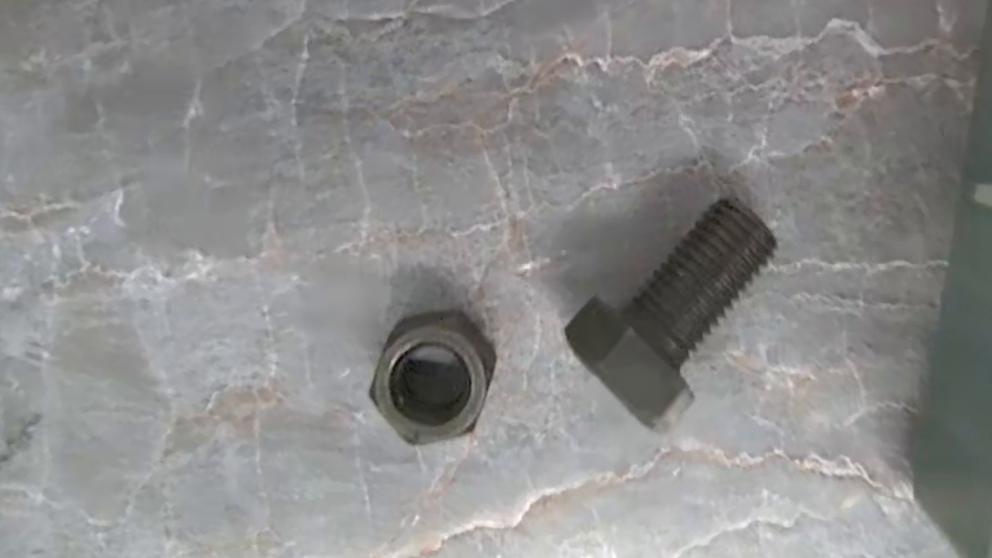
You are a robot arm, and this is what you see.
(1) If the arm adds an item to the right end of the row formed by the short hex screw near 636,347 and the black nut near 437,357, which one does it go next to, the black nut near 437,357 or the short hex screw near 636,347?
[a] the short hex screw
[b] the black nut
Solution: a
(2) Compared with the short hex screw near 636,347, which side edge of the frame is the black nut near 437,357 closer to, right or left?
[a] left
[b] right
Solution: a
